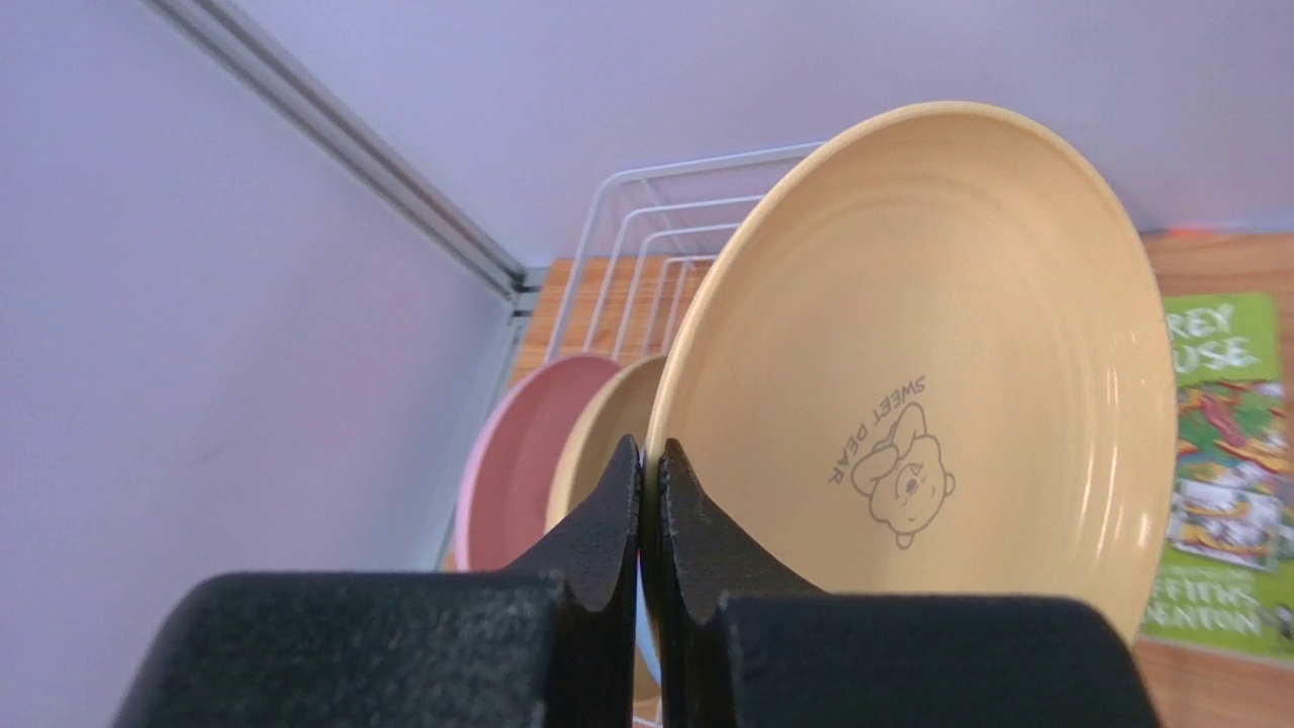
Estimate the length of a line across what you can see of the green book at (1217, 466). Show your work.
Real span ≈ 19.4 cm
Edge pixels: (1217, 295), (1217, 648)
Span in pixels = 648 − 295 = 353 px
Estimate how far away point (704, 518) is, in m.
0.096
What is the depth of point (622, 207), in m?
0.567
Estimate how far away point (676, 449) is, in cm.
13.0
